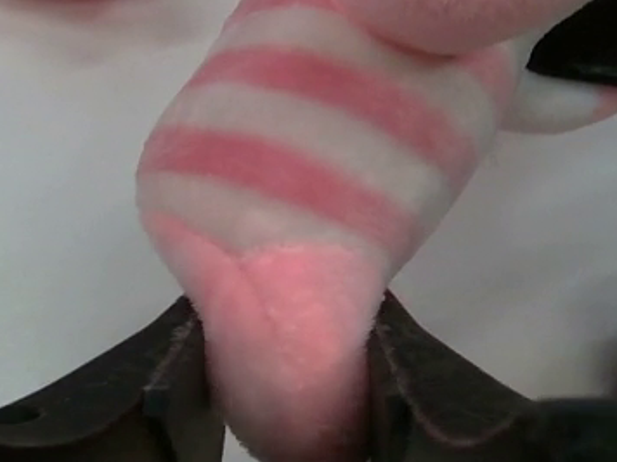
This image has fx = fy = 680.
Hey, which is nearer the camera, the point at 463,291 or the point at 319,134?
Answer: The point at 319,134.
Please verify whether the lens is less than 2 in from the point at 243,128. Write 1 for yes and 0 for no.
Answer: 0
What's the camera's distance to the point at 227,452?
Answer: 10.6 in.
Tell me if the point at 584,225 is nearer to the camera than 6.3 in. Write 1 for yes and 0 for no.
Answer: 0
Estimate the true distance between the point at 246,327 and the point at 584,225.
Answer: 10.9 in.
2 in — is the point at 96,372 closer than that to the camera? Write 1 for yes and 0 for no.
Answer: 0
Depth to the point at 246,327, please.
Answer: 4.5 in.
